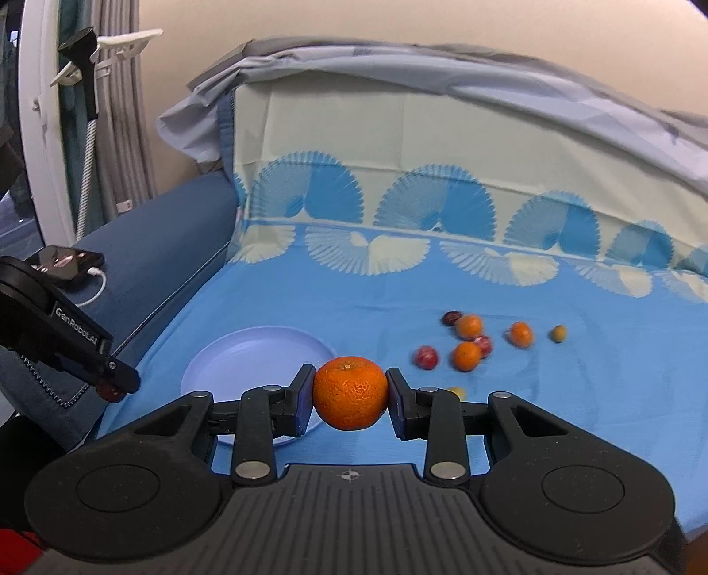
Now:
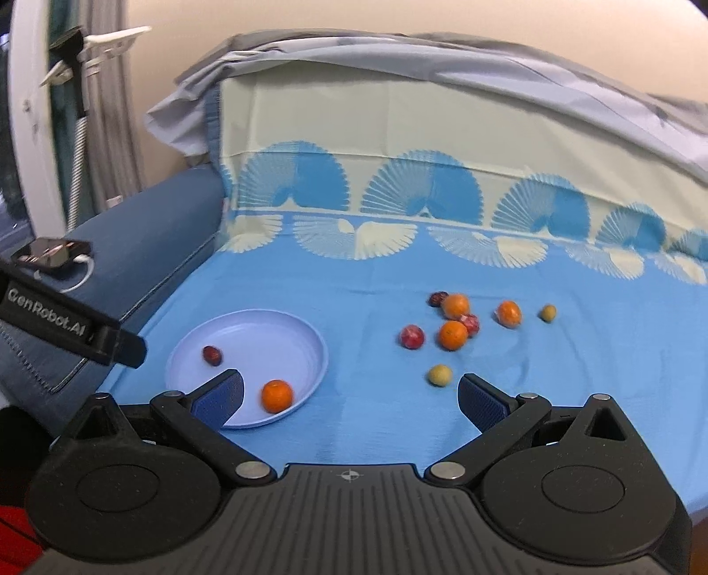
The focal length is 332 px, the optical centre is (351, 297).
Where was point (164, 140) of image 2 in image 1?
[176, 146]
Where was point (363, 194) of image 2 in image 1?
[376, 207]
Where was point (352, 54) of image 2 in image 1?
[367, 64]
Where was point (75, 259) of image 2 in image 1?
[89, 271]
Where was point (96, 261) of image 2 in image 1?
[108, 274]
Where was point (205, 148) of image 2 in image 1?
[218, 155]
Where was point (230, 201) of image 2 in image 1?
[243, 211]
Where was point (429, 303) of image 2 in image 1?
[443, 322]
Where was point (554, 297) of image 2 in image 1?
[564, 317]
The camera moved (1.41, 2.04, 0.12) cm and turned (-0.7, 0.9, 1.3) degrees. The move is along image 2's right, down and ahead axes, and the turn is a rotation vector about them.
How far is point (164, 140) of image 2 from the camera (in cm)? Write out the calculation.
Match in image 1: (176, 146)
Lens distortion: too large to triangulate
Estimated depth ~ 68.1 cm
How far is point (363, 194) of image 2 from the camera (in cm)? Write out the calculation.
Match in image 1: (376, 207)
Lens distortion: small
Without the rotation = (376, 207) rotated by (0.7, -0.9, -1.3) degrees = (369, 202)
Shift in y = 202 - 194 = 8 px, too small to triangulate
Estimated depth ~ 70.8 cm
